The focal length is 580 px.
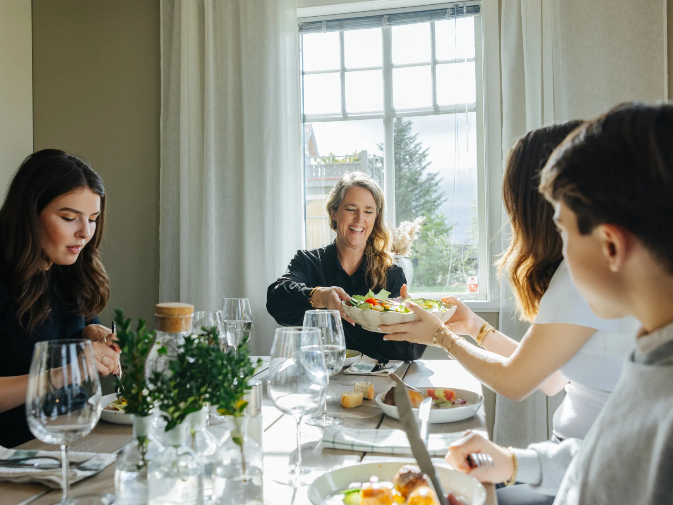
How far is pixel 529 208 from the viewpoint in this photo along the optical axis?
1.40 meters

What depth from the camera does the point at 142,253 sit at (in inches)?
139

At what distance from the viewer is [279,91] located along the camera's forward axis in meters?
3.24

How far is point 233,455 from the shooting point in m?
0.80

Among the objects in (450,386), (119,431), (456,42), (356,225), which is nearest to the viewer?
(119,431)

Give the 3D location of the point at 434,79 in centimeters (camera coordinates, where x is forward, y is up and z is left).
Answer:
(337, 100, -57)

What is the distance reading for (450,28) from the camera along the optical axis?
3.32m

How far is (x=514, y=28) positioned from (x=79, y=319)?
2.49 metres

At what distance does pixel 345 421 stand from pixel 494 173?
83.7 inches

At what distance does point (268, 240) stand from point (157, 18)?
5.07 ft

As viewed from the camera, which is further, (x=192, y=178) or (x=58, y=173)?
(x=192, y=178)

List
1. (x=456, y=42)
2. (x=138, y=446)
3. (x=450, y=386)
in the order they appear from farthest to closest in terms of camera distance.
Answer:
(x=456, y=42)
(x=450, y=386)
(x=138, y=446)

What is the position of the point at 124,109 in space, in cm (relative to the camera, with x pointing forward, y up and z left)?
(355, 89, 131)

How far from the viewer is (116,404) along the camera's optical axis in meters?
1.38

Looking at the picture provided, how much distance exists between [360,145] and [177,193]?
1.13 m

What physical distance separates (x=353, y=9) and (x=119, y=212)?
1.87m

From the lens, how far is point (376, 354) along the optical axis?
2.27m

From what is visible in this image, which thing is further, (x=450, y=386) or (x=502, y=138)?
(x=502, y=138)

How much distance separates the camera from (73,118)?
3630 mm

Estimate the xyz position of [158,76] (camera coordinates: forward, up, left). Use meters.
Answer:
(3.50, 1.07, 1.08)

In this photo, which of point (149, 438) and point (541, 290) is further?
point (541, 290)

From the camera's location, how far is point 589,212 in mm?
665

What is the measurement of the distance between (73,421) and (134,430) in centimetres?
8
